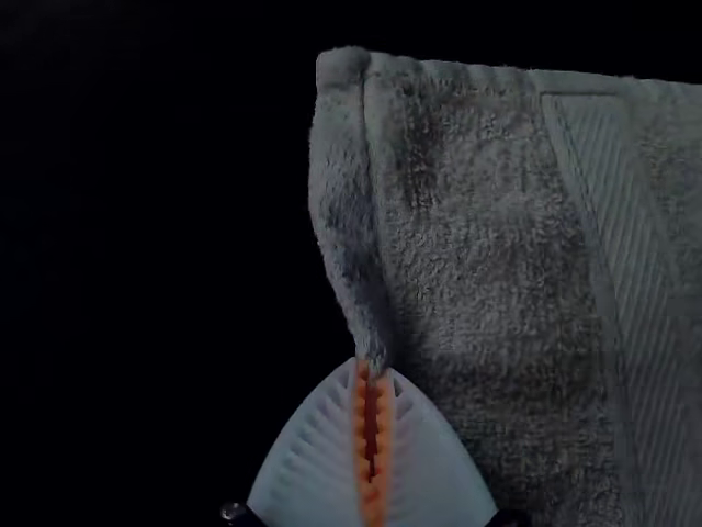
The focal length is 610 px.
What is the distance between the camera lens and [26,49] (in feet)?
0.58
